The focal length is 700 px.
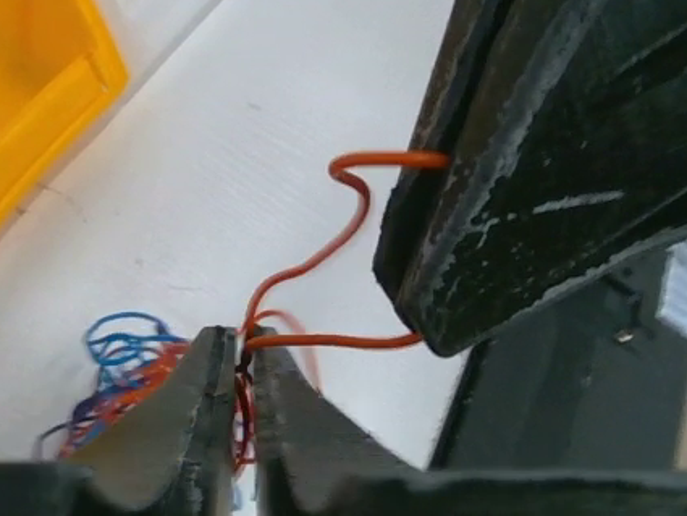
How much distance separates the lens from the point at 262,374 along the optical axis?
11.0 cm

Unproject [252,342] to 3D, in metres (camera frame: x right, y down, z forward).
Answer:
(-0.017, 0.016, 0.130)

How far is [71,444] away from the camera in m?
0.282

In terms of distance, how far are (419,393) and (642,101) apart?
293 millimetres

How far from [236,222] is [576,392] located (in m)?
0.213

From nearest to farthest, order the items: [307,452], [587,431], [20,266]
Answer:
[307,452] < [20,266] < [587,431]

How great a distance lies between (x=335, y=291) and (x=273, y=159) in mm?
79

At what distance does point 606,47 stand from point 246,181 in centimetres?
29.8

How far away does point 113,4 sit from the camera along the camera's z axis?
1.206 feet

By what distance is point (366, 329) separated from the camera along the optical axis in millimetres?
364

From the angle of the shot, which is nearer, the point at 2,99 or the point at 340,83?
the point at 2,99

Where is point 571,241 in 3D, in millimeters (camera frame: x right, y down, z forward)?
(29, -2, 94)

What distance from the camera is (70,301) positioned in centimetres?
30.3

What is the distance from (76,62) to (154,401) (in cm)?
24.8

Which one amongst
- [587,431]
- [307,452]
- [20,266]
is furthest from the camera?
[587,431]

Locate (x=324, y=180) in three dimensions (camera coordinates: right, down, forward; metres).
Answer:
(-0.012, -0.042, 0.386)

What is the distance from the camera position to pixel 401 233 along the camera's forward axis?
98mm

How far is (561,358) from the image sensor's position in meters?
0.415

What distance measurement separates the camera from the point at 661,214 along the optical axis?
95 mm

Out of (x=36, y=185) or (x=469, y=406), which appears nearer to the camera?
(x=36, y=185)

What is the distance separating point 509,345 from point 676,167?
322mm

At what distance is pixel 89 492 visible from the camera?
0.032 metres

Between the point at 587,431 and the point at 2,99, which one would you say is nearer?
the point at 2,99
